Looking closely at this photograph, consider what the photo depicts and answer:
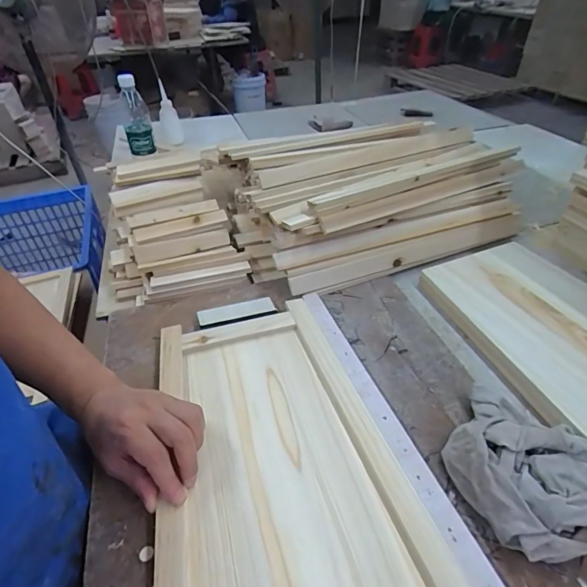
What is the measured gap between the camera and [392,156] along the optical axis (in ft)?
2.411

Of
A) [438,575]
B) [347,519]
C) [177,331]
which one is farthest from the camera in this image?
[177,331]

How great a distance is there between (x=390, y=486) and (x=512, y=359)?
0.244 m

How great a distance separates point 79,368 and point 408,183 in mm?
555

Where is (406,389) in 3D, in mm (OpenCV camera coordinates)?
(140, 118, 469)

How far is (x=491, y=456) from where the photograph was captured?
0.362 meters

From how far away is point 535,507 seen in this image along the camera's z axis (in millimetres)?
328

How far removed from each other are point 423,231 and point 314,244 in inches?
8.09

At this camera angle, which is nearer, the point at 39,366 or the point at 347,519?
the point at 347,519

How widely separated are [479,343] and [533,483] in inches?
8.65

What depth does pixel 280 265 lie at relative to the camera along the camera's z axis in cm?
59.1

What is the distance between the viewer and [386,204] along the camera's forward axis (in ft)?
2.018

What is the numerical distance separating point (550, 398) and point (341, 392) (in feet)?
0.791

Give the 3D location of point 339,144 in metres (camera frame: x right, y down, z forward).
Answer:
(0.101, -0.331, 0.843)

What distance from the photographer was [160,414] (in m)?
0.369

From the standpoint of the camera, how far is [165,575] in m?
0.317

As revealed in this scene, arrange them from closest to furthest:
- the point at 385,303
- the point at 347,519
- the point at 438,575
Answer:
the point at 438,575
the point at 347,519
the point at 385,303

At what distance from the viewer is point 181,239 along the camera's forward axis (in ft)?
2.124

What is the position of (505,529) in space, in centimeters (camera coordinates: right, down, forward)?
(18.5, 20.7, 33.1)

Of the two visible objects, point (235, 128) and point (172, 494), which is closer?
point (172, 494)

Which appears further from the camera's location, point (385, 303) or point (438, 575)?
point (385, 303)

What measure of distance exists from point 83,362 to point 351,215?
416 millimetres

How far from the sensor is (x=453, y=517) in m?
0.347
